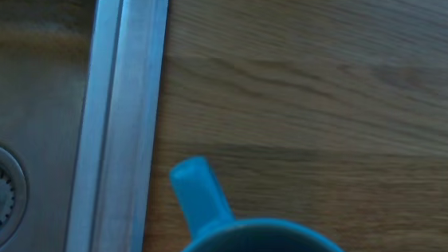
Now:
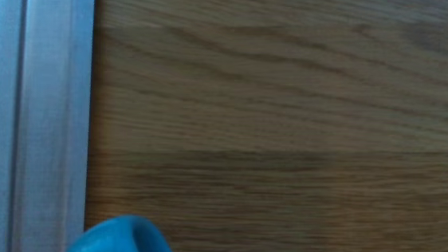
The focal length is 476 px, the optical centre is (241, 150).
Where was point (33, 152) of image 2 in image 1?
[115, 136]
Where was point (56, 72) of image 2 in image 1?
[135, 83]
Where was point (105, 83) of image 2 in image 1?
[166, 93]
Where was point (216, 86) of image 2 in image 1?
[243, 100]
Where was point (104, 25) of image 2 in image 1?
[170, 54]
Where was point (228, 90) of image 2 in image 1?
[251, 103]
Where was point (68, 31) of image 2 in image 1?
[144, 56]
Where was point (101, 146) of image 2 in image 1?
[160, 137]
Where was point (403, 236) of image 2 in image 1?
[369, 211]
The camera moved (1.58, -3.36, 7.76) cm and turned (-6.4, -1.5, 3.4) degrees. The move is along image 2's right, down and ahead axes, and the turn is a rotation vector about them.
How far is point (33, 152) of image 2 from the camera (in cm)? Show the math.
Same point in image 1: (115, 136)
Lens distortion: small
Corrected for the turn = (115, 136) rotated by (6.4, 1.5, -3.4) degrees = (125, 90)
Parallax in x = 125 - 33 = 92 px
Pixels from centre = 125 - 241 = -116 px
Depth = (focal length × move right - pixels from centre × move ahead) / parallax = (476 × 1.58 - (-116) × 7.76) / 92 = (752.08 - (-900.16)) / 92 = 1652.24 / 92 = 18.0 cm
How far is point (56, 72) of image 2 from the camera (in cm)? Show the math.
Same point in image 1: (135, 83)
Lens distortion: small
Corrected for the turn = (135, 83) rotated by (6.4, 1.5, -3.4) degrees = (140, 34)
Parallax in x = 140 - 56 = 84 px
Pixels from centre = 140 - 241 = -101 px
Depth = (focal length × move right - pixels from centre × move ahead) / parallax = (476 × 1.58 - (-101) × 7.76) / 84 = (752.08 - (-783.76)) / 84 = 1535.84 / 84 = 18.3 cm
